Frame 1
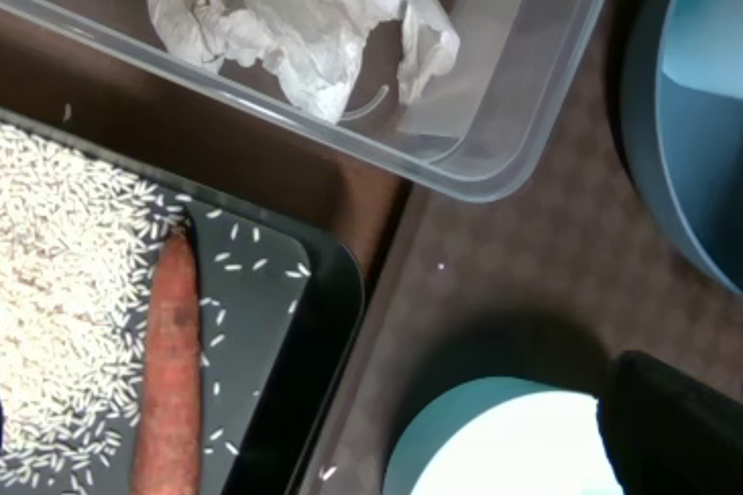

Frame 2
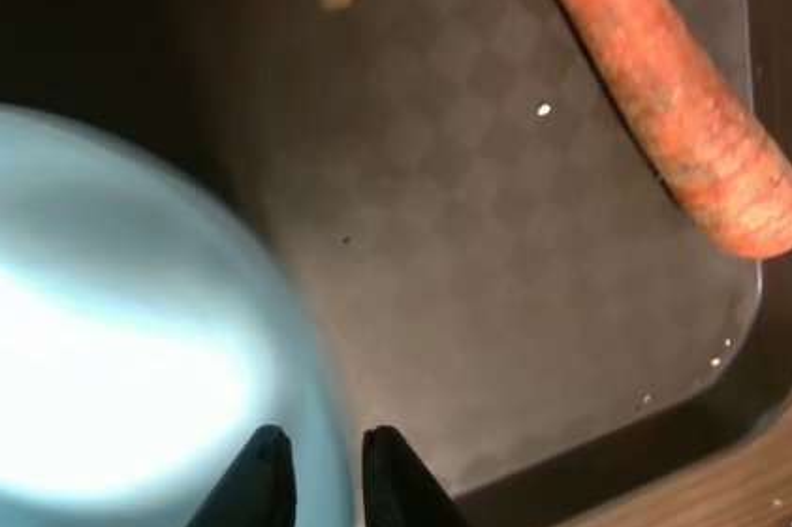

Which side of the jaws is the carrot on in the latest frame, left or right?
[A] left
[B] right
B
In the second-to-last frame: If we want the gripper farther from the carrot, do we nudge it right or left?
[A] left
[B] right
B
